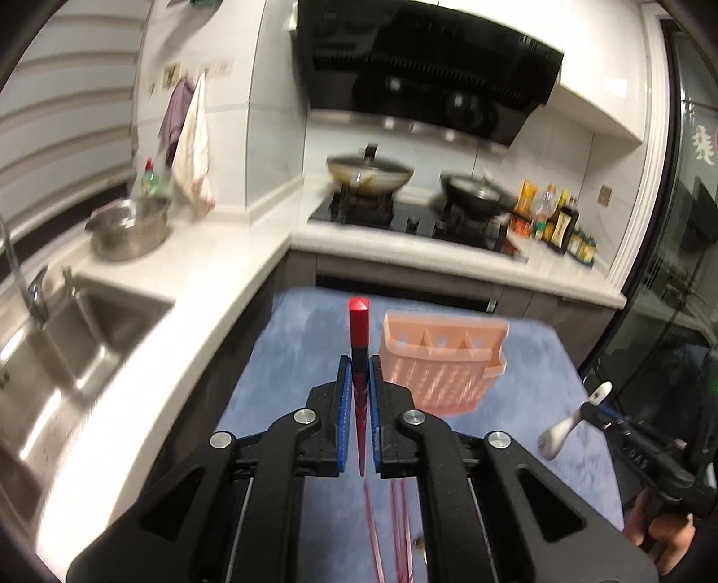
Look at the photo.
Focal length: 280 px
<question>depth of the point at [506, 340]
a: 36.2 centimetres b: 56.0 centimetres</question>
<answer>b</answer>
<question>Less than 200 centimetres between the lens and the point at [435, 146]?
a: No b: Yes</question>
<answer>b</answer>
<question>i need the depth for the point at [540, 164]
a: 165.5 centimetres b: 104.8 centimetres c: 261.1 centimetres d: 66.4 centimetres</question>
<answer>b</answer>
<question>Please report the distance between the lens and the point at [449, 237].
a: 87.9 centimetres b: 129.9 centimetres</question>
<answer>a</answer>
<question>How far away from the viewer does the point at [318, 246] sit?
a: 76.6 centimetres b: 134.6 centimetres</question>
<answer>a</answer>
<question>Work out how much farther the point at [330, 177] lies from the camera than the point at [569, 389] does.
a: 205.6 centimetres b: 126.6 centimetres c: 77.9 centimetres</question>
<answer>c</answer>
